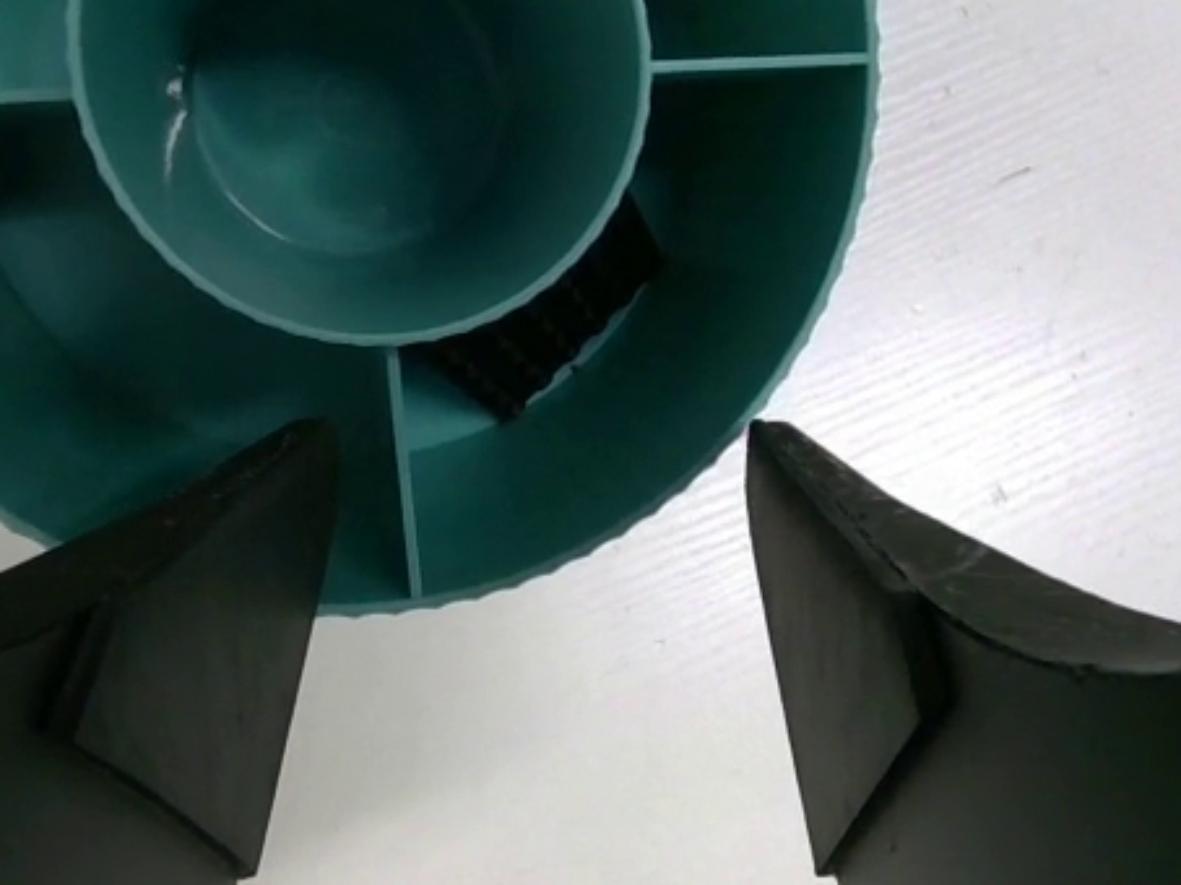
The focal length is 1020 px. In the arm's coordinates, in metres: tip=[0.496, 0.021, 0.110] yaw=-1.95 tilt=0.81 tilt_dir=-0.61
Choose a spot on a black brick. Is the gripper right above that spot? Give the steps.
Black brick: pixel (544, 331)
Going straight down, the gripper lands at: (481, 383)
Gap right in the picture ~ 0.012 m
Gap up in the picture ~ 0.010 m
Picture right, in the arm's axes = (cos(yaw), sin(yaw)) = (cos(-1.95), sin(-1.95)) = (-0.370, -0.929)
Picture up, in the arm's axes = (-sin(yaw), cos(yaw)) = (0.929, -0.370)
Move = gap right * picture right + gap up * picture up = 0.012 * (-0.370, -0.929) + 0.010 * (0.929, -0.370) = (0.005, -0.015) m
Goal = tip + move = (0.496, 0.021) + (0.005, -0.015) = (0.501, 0.006) m
Distance to move = sqrt(0.005**2 + (-0.015)**2) = 0.016 m
Lined up (within 0.02 m)? 0.016 < 0.02, so yes
